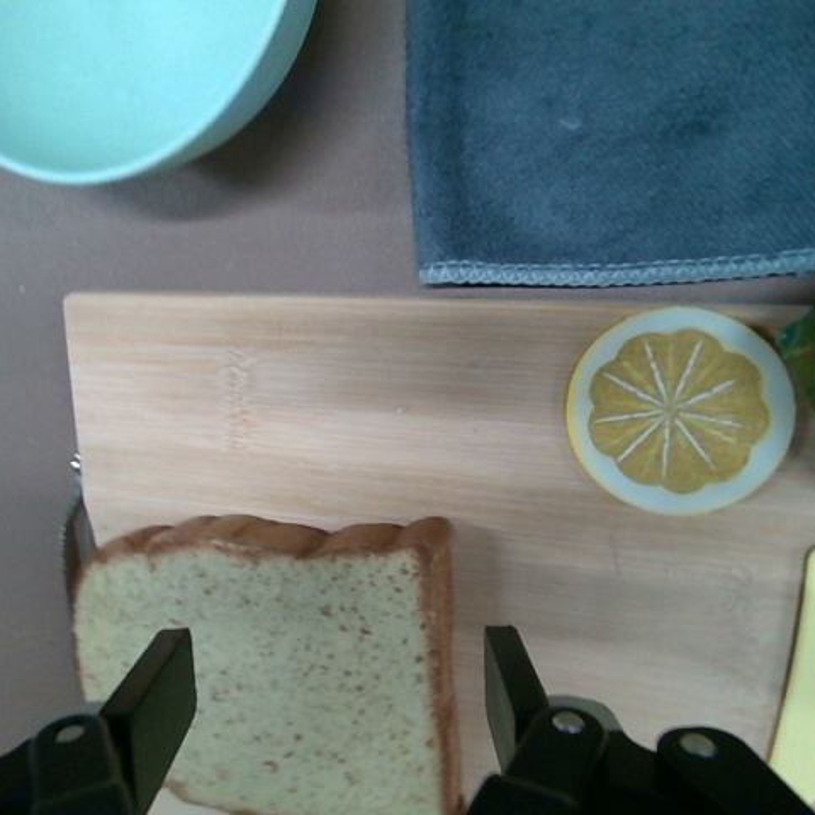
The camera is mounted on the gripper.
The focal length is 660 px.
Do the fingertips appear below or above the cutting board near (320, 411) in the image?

below

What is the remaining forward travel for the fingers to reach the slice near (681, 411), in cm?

2.1cm

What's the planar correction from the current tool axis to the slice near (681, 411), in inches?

right 3.7in and up 2.2in

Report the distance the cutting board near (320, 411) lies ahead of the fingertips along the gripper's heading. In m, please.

0.058m

